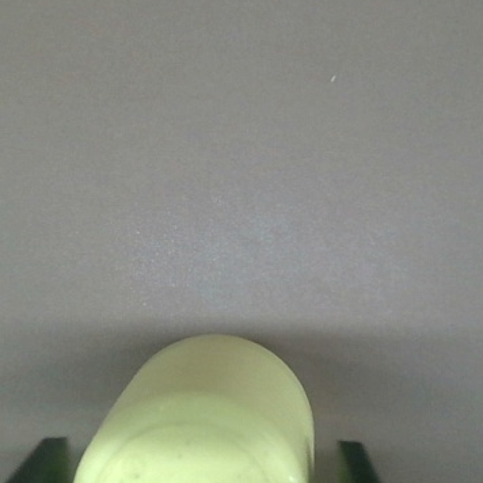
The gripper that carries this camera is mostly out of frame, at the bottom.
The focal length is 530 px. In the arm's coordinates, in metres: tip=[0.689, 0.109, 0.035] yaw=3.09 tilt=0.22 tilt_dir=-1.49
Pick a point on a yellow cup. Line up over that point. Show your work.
Yellow cup: at (193, 472)
Spot straight below the gripper: (207, 460)
Gap right in the picture ≈ 0.002 m
Gap up in the picture ≈ 0.008 m (measured parallel to the ground, though from here the point appears below the landing spot)
Picture right, in the arm's axes = (cos(yaw), sin(yaw)) = (cos(3.09), sin(3.09)) = (-0.999, 0.052)
Picture up, in the arm's axes = (-sin(yaw), cos(yaw)) = (-0.052, -0.999)
Move = gap right × picture right + gap up × picture up = 0.002 × (-0.999, 0.052) + 0.008 × (-0.052, -0.999) = (-0.002, -0.008) m
Goal = tip + move = (0.689, 0.109) + (-0.002, -0.008) = (0.687, 0.101) m
Length of the move = √((-0.002)² + (-0.008)²) = 0.008 m
Lined up to begin with (within 0.02 m)? 0.008 < 0.02, so yes
